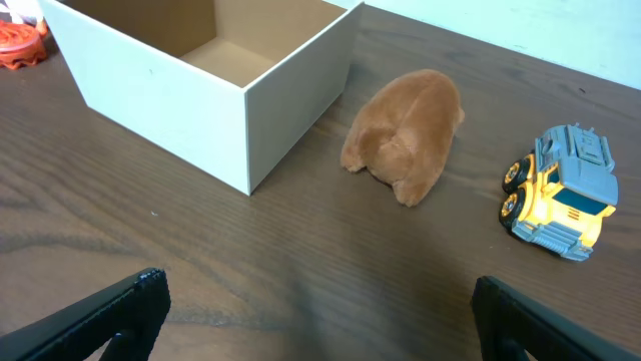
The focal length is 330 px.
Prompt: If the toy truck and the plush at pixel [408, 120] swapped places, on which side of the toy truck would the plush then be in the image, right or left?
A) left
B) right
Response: B

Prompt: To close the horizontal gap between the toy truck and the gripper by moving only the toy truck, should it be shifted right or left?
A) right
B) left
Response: B

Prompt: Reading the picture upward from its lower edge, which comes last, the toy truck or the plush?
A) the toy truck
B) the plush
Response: B

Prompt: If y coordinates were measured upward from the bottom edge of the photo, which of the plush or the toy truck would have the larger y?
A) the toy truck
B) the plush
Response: B

